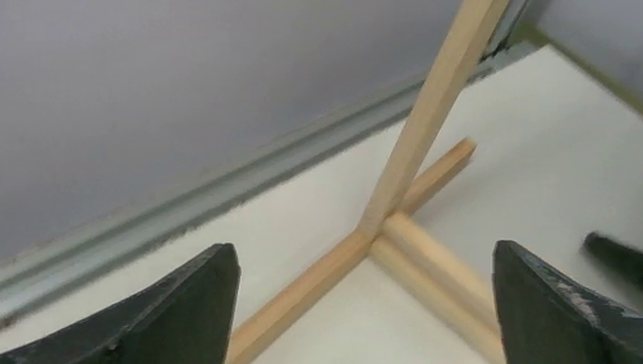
How far away from the viewer does pixel x=476, y=18 sit (metres)? around 0.239 m
How far away from the viewer does pixel x=63, y=221 sit (metres)? around 0.377 m
How far away from the viewer does pixel x=572, y=351 sit (metres)? around 0.089 m
How far away from the viewer does pixel x=60, y=222 sit (metres)? around 0.377 m
How far away from the viewer does pixel x=343, y=270 sit (metres)? around 0.352 m
